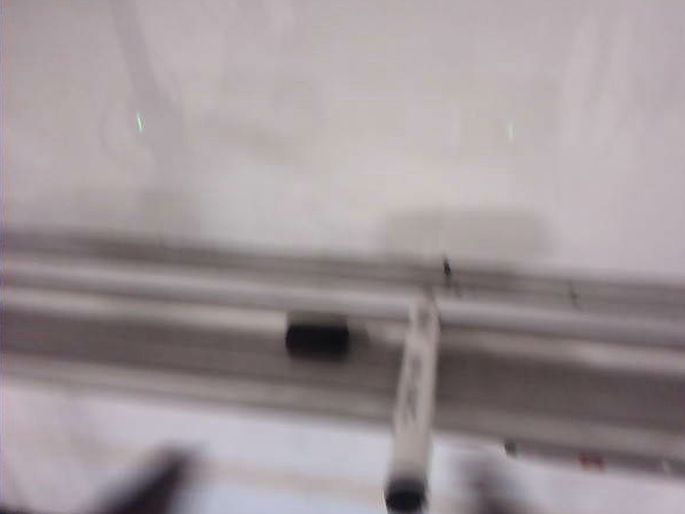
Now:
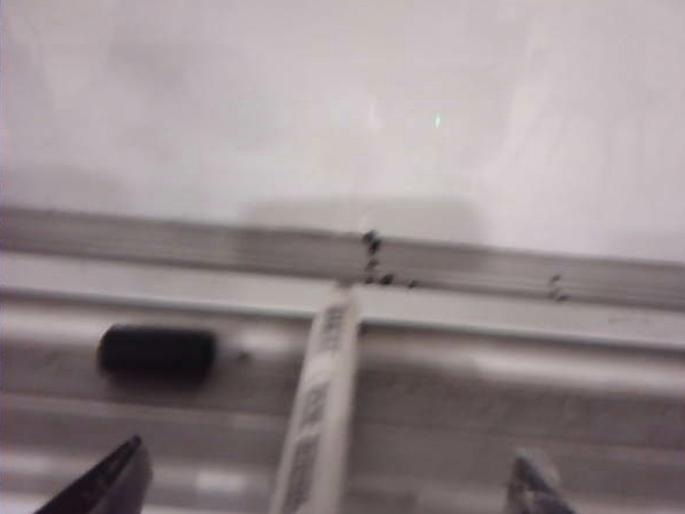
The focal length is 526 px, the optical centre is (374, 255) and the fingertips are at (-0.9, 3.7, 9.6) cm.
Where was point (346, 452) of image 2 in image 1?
[435, 398]
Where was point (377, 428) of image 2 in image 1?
[454, 390]
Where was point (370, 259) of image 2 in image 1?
[446, 279]
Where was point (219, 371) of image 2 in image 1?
[353, 354]
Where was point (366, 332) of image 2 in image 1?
[444, 329]
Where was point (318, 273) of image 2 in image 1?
[412, 288]
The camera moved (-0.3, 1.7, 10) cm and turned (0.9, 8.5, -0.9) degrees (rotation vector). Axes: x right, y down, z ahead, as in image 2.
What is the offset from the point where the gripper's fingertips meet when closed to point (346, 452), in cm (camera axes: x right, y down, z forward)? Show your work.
Match in image 1: (435, 398)
Lens distortion: small
With the camera's turn undone = (435, 398) rotated by (-0.9, -8.5, 0.9) degrees = (354, 406)
Disparity in y = 406 − 452 = -46 px
Pixels from centre = 406 − 255 = 151 px
Depth = (focal length × move down − pixels from centre × move ahead) / disparity = (526 × 1.7 − 151 × 10) / (-46) = (894.2 − 1510) / (-46) = -615.8 / (-46) = 13.4 cm
Right of the camera = (x − centre x) × depth / focal length = (346 − 374) × 13.4 / 526 = -0.7 cm
Down from the camera = (y − centre y) × depth / focal length = (452 − 255) × 13.4 / 526 = 5.0 cm
Offset = (right, down, depth) − fingertips = (-0.7, 5.0, 13.4) − (-0.9, 3.7, 9.6) = (0.2, 1.3, 3.8) cm
Would closing now pinch that exact spot? no
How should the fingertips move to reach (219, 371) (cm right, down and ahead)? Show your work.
Match in image 1: (353, 354)
Lens distortion: small
With the camera's turn undone = (353, 354) rotated by (-0.9, -8.5, 0.9) degrees = (272, 363)
Disparity in x = 272 − 219 = 53 px
Pixels from centre = 272 − 374 = -102 px
Depth = (focal length × move right − pixels from centre × move ahead) / disparity = (526 × (-0.3) − (-102) × 10) / 53 = (-157.8 − (-1020)) / 53 = 862.2 / 53 = 16.3 cm
Right of the camera = (x − centre x) × depth / focal length = (219 − 374) × 16.3 / 526 = -4.8 cm
Down from the camera = (y − centre y) × depth / focal length = (371 − 255) × 16.3 / 526 = 3.6 cm
Offset = (right, down, depth) − fingertips = (-4.8, 3.6, 16.3) − (-0.9, 3.7, 9.6) = (-3.9, -0.1, 6.7) cm
Would closing now pinch that exact spot? no
